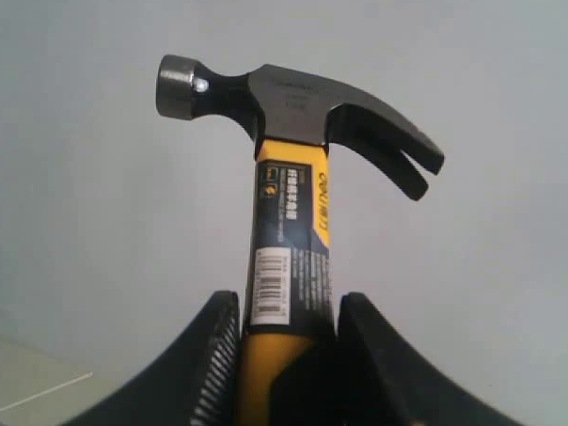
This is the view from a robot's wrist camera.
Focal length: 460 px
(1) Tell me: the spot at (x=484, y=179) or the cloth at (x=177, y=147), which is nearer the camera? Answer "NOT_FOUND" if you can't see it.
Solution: NOT_FOUND
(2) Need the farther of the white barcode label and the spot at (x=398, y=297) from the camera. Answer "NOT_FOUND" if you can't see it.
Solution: spot at (x=398, y=297)
